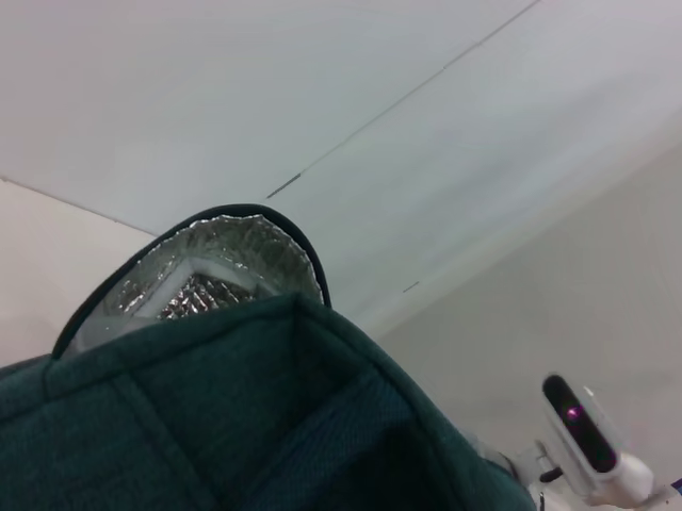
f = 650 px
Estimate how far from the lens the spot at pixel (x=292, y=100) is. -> 57.0 cm
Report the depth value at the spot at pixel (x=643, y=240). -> 166.6 cm
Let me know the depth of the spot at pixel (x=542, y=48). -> 74.1 cm
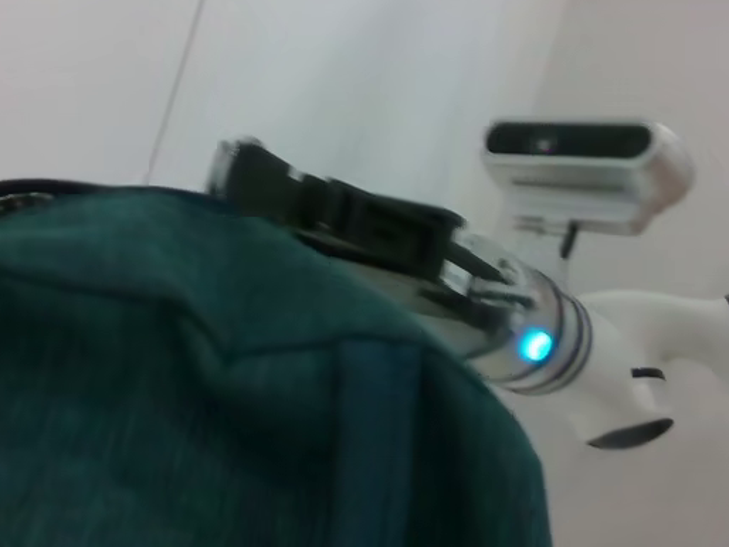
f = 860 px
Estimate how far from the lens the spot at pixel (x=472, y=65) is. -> 135.2 cm
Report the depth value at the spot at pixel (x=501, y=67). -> 148.3 cm
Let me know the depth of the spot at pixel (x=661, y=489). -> 162.8 cm
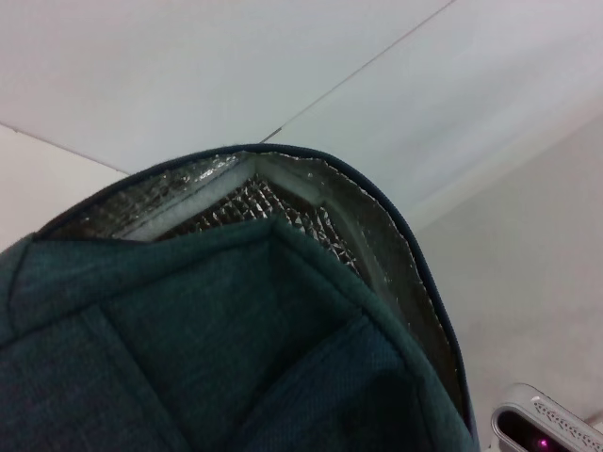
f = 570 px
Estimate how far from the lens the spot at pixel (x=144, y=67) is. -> 46.3 cm
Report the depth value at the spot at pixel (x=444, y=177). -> 127.9 cm
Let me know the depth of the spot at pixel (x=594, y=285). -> 161.9 cm
